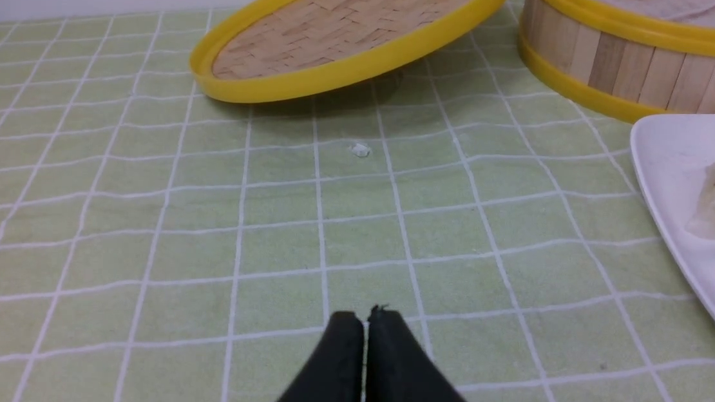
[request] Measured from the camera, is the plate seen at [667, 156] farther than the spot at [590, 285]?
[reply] yes
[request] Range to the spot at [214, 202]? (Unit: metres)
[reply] Looks like 0.357 m.
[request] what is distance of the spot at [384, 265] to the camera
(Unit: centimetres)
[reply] That's 31.5 cm.
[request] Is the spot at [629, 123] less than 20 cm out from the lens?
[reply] no
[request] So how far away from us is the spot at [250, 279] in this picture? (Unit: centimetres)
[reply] Looks like 31.1 cm.
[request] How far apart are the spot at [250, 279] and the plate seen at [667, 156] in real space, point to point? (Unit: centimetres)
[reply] Roughly 25.9 cm in a straight line.
